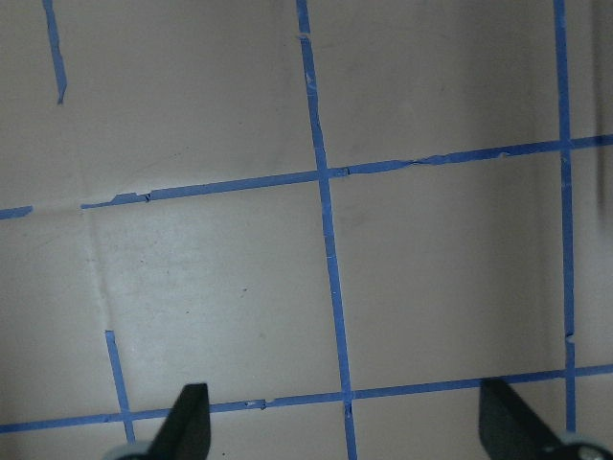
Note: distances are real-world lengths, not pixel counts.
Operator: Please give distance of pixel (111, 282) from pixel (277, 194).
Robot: Approximately 19.8 centimetres
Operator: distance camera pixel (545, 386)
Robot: Approximately 47.1 centimetres
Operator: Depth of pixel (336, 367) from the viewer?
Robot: Approximately 47.5 centimetres
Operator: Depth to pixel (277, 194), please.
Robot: Approximately 44.5 centimetres
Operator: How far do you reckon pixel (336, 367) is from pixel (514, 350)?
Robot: Approximately 18.7 centimetres
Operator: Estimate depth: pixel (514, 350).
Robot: Approximately 46.5 centimetres
